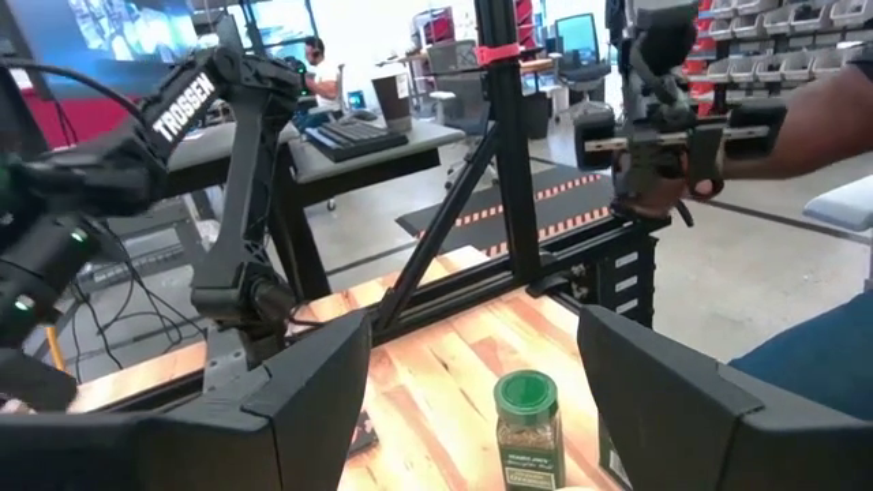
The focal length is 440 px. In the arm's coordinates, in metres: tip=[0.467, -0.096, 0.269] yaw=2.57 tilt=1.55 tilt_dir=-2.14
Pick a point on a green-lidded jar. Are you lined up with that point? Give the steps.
Green-lidded jar: at (525, 389)
Spot straight below the gripper: below the picture
Error right in the picture: about 0.018 m
Error up in the picture: about 0.160 m
Picture right, in the arm's axes = (cos(yaw), sin(yaw)) = (cos(2.57), sin(2.57)) = (-0.841, 0.541)
Picture up, in the arm's axes = (-sin(yaw), cos(yaw)) = (-0.541, -0.841)
Move = error right * picture right + error up * picture up = 0.018 * (-0.841, 0.541) + 0.160 * (-0.541, -0.841) = (-0.102, -0.125) m
Goal = tip + move = (0.467, -0.096) + (-0.102, -0.125) = (0.365, -0.221) m
Distance to move = sqrt((-0.102)^2 + (-0.125)^2) = 0.161 m
Lined up (within 0.02 m)? 0.161 >= 0.02, so no
